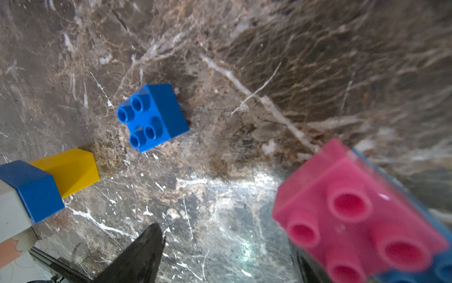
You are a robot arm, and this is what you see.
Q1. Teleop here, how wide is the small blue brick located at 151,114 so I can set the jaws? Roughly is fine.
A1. It measures about 4cm.

